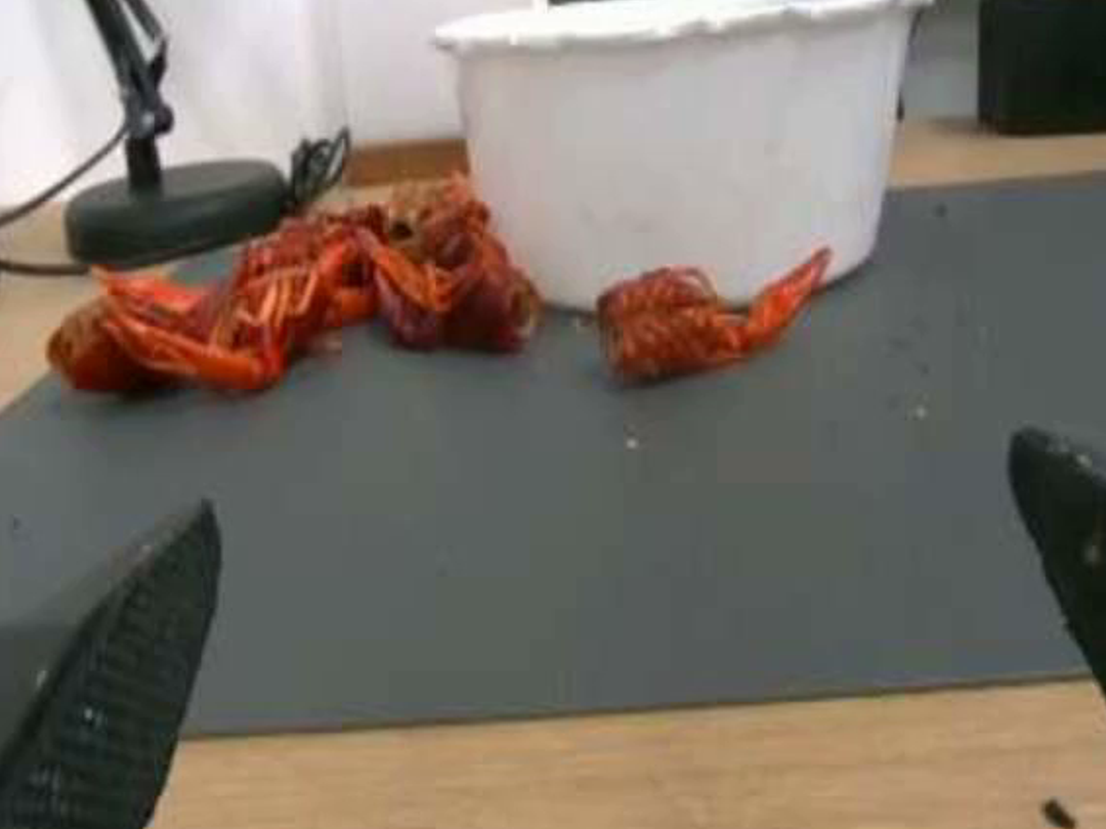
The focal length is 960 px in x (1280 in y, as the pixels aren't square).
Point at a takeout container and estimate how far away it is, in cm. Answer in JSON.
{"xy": [708, 128], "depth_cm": 35.8}
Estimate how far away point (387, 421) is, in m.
0.329
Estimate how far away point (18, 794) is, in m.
0.076
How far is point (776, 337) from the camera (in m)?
0.356
